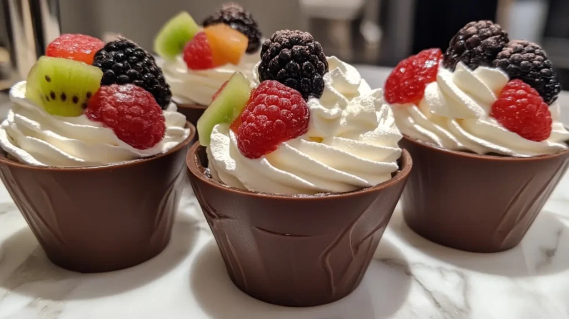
The direct distance between the chocolate cup at 295,236 and the raspberry at 128,114 works out to 0.07 m.
Along its longest axis, the dark blackberry at 132,69 measures 0.03 m.
A grasp on the orange melon cube at 226,44 requires a jaw opening of about 0.02 m.
Physically, the raspberry at 128,114 is about 0.03 m in length.
A gripper closing on the raspberry at 128,114 needs an opening of about 0.02 m.
